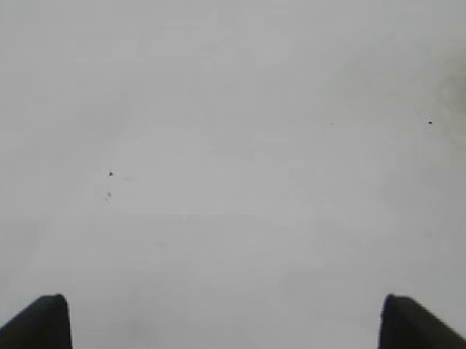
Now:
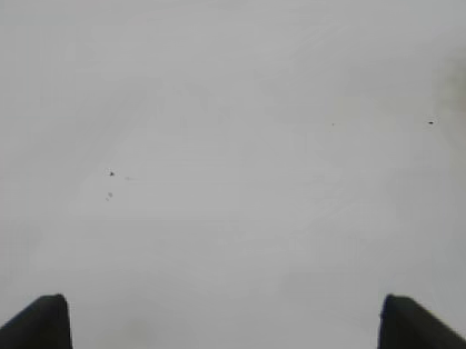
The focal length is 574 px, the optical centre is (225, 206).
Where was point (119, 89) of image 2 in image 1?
[119, 89]
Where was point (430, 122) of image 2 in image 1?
[430, 122]
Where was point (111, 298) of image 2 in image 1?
[111, 298]
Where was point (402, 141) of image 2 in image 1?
[401, 141]
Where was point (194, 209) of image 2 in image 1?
[193, 209]
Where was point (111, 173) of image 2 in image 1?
[110, 174]
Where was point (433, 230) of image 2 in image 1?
[432, 230]
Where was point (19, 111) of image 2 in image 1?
[18, 111]
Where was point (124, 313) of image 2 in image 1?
[124, 313]
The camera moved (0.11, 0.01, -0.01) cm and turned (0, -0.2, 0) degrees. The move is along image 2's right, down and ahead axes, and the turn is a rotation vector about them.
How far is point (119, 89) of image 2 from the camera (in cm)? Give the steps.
In image 1: (119, 89)
Lens distortion: small
Corrected for the turn = (119, 89) rotated by (0, 0.2, 0) degrees = (121, 89)
Shift in x = 121 - 119 = 2 px, too small to triangulate
Depth by eye ≈ 49.3 cm
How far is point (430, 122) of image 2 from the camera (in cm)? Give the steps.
In image 1: (430, 122)
Lens distortion: small
Corrected for the turn = (430, 122) rotated by (0, 0.2, 0) degrees = (432, 122)
Shift in x = 432 - 430 = 2 px, too small to triangulate
Depth by eye ≈ 46.7 cm
